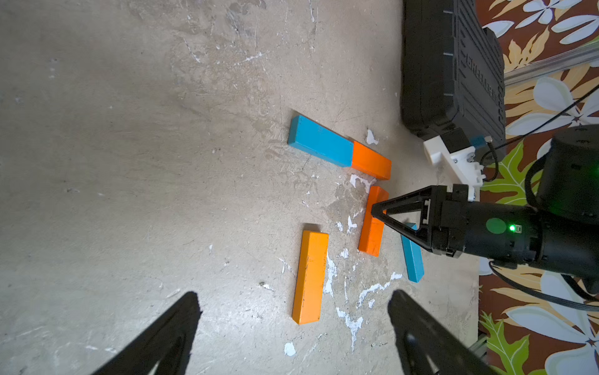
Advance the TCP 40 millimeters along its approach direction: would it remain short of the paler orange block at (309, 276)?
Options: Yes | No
Yes

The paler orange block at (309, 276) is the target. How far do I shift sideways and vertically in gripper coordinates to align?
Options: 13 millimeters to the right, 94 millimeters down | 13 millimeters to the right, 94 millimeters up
13 millimeters to the right, 94 millimeters down

